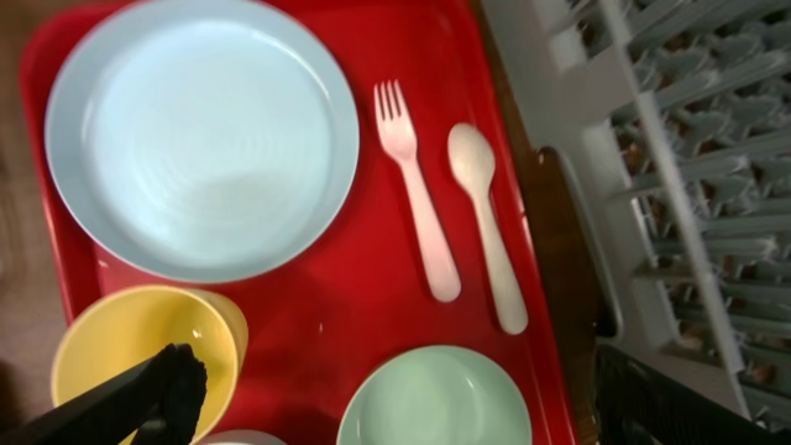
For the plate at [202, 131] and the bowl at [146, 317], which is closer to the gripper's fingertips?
the bowl
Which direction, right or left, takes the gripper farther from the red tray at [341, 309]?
right
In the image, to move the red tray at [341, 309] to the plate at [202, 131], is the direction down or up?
up
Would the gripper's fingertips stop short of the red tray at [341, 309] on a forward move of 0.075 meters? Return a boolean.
true
